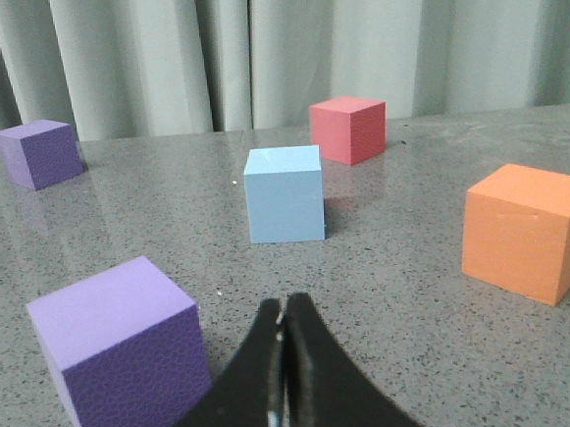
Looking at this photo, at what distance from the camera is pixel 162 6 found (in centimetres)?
62.7

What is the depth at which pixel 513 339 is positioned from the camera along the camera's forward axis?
274 mm

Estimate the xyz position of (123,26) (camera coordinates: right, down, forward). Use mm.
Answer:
(-223, -259, 664)

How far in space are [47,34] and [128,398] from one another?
633 mm

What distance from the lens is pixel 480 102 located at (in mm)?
709

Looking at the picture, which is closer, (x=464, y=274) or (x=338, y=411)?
(x=338, y=411)

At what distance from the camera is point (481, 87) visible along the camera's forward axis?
2.297ft

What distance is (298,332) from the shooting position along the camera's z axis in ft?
0.313

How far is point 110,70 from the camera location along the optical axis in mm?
688

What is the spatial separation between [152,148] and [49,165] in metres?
0.139

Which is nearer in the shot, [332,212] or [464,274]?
[464,274]

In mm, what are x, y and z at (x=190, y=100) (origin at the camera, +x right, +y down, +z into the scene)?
(-133, -160, 679)

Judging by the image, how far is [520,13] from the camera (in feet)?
2.115

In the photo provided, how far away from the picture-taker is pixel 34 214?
47.6 cm

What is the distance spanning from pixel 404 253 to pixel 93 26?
1.764 ft

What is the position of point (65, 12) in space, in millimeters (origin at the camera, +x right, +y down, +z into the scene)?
(-289, -264, 632)

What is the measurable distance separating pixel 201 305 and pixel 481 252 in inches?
7.34

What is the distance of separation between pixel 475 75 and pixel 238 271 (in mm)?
515

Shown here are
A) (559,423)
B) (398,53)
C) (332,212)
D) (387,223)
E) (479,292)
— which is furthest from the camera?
(398,53)

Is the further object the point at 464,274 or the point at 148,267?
the point at 464,274

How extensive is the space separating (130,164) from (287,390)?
0.533m

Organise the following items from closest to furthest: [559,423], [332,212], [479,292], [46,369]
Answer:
[559,423] < [46,369] < [479,292] < [332,212]

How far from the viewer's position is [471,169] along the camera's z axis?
19.63 inches
